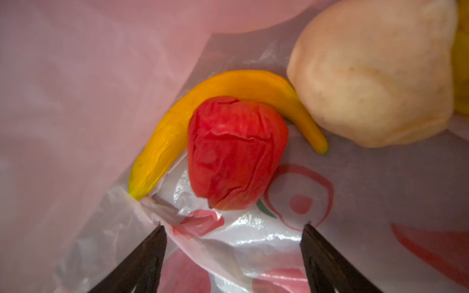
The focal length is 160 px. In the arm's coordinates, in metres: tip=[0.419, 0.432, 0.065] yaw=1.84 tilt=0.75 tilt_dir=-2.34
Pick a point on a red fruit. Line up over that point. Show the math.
Red fruit: at (233, 154)
Spot straight below the gripper: (257, 217)
Gap right in the picture ≈ 0.005 m (as if seen from straight overhead; perspective puts the point's pixel left of the landing spot)
Gap up in the picture ≈ 0.044 m
Picture right, in the arm's axes = (cos(yaw), sin(yaw)) = (cos(1.84), sin(1.84)) = (-0.266, 0.964)
Picture up, in the arm's axes = (-sin(yaw), cos(yaw)) = (-0.964, -0.266)
Move = gap right × picture right + gap up × picture up = 0.005 × (-0.266, 0.964) + 0.044 × (-0.964, -0.266) = (-0.044, -0.007) m
Target = tip + move = (0.419, 0.432) + (-0.044, -0.007) = (0.375, 0.425) m
Length of the move = √((-0.044)² + (-0.007)²) = 0.045 m
Lined up already (within 0.02 m)? 0.045 ≥ 0.02, so no
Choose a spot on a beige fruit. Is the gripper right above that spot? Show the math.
Beige fruit: at (375, 76)
Spot straight below the gripper: (257, 217)
Gap right in the picture ≈ 0.071 m
Gap up in the picture ≈ 0.074 m
Picture right, in the arm's axes = (cos(yaw), sin(yaw)) = (cos(1.84), sin(1.84)) = (-0.266, 0.964)
Picture up, in the arm's axes = (-sin(yaw), cos(yaw)) = (-0.964, -0.266)
Move = gap right × picture right + gap up × picture up = 0.071 × (-0.266, 0.964) + 0.074 × (-0.964, -0.266) = (-0.090, 0.049) m
Target = tip + move = (0.419, 0.432) + (-0.090, 0.049) = (0.329, 0.481) m
Length of the move = √((-0.090)² + 0.049²) = 0.102 m
Lined up (within 0.02 m)? 0.102 ≥ 0.02, so no
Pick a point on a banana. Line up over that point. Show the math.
Banana: at (175, 134)
Spot straight below the gripper: (257, 217)
Gap right in the picture ≈ -0.068 m
Gap up in the picture ≈ 0.068 m
Picture right, in the arm's axes = (cos(yaw), sin(yaw)) = (cos(1.84), sin(1.84)) = (-0.266, 0.964)
Picture up, in the arm's axes = (-sin(yaw), cos(yaw)) = (-0.964, -0.266)
Move = gap right × picture right + gap up × picture up = -0.068 × (-0.266, 0.964) + 0.068 × (-0.964, -0.266) = (-0.047, -0.084) m
Target = tip + move = (0.419, 0.432) + (-0.047, -0.084) = (0.372, 0.348) m
Length of the move = √((-0.047)² + (-0.084)²) = 0.096 m
Lined up already (within 0.02 m)? 0.096 ≥ 0.02, so no
